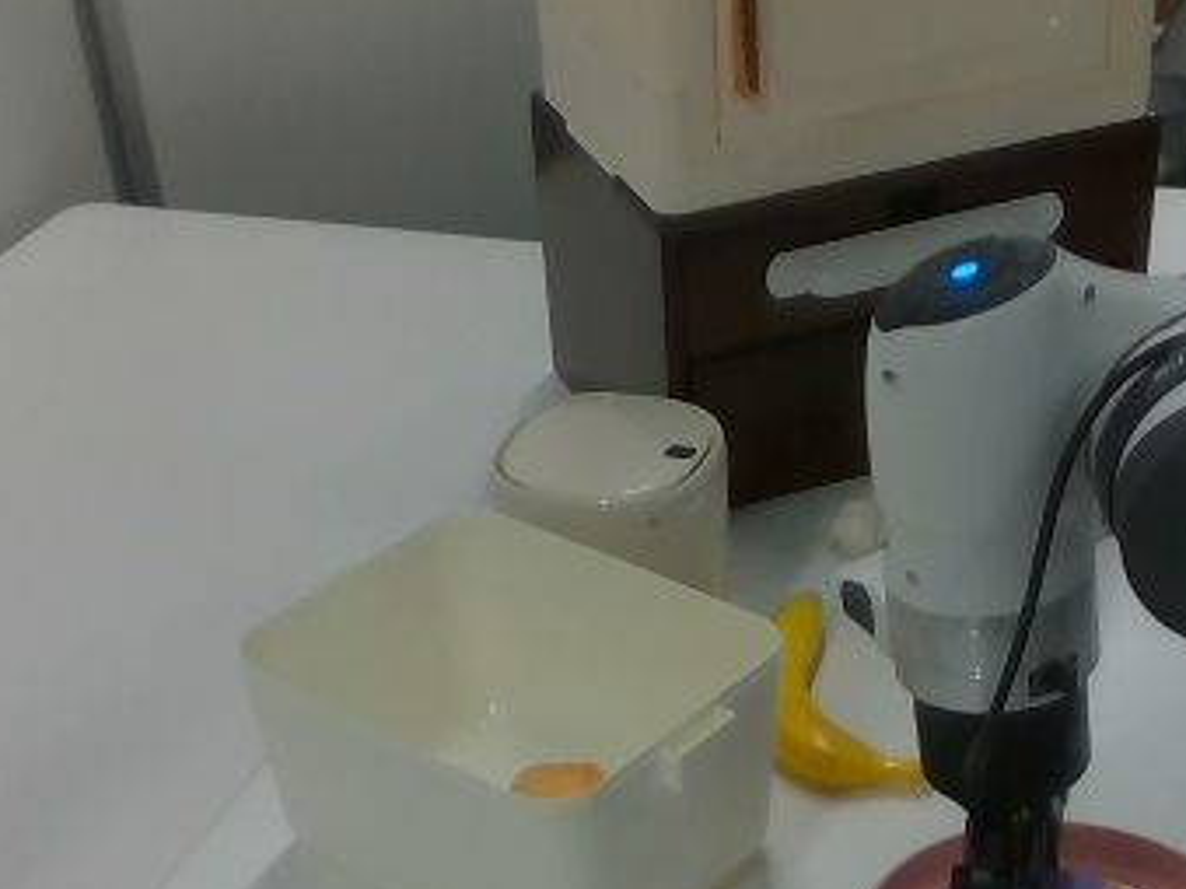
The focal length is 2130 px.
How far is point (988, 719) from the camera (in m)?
0.913
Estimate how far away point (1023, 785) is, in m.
0.901
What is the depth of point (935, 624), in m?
0.859
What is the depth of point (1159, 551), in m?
0.756
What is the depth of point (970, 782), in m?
0.906
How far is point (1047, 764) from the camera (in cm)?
89.8
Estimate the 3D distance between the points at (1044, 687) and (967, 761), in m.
0.051
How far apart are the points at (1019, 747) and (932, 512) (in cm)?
11.9
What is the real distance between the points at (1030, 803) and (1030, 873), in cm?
4.2
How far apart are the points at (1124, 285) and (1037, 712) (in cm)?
18.1
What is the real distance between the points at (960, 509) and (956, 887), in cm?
17.1
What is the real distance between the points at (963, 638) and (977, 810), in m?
0.092
